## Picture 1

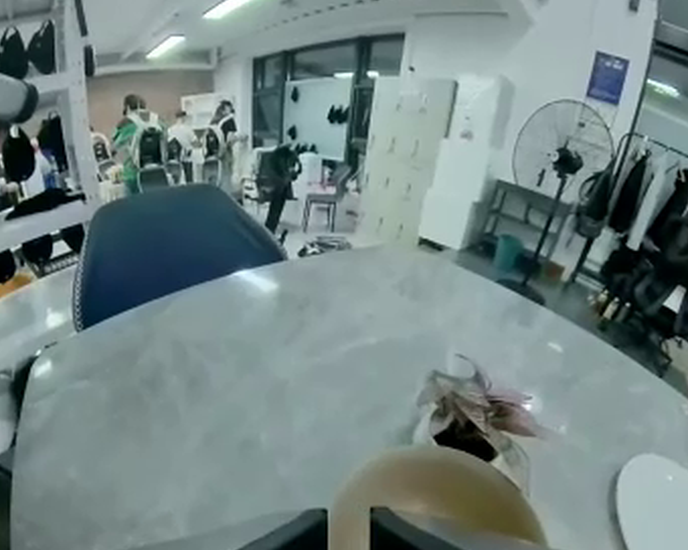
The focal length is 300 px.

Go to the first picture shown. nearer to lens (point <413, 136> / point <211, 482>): Point <211, 482>.
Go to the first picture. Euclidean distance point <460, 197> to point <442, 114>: 0.81 meters.
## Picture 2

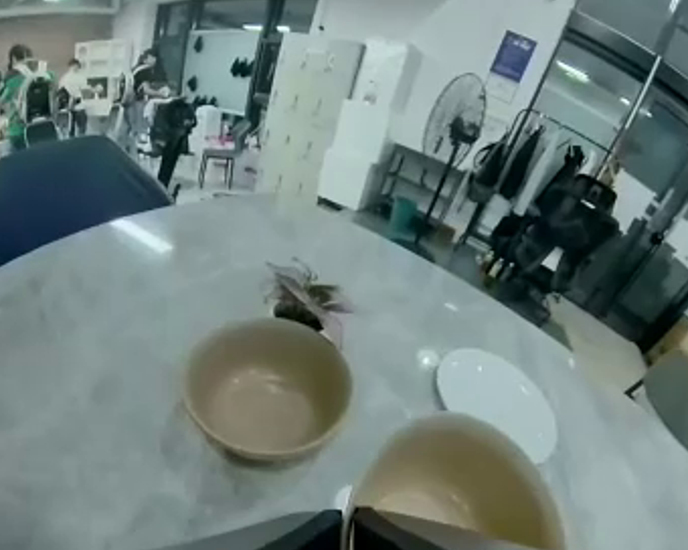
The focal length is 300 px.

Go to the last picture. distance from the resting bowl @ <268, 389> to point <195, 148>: 4.26 meters.
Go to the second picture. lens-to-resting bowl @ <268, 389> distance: 0.23 meters.
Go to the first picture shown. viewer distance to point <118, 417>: 0.21 meters.
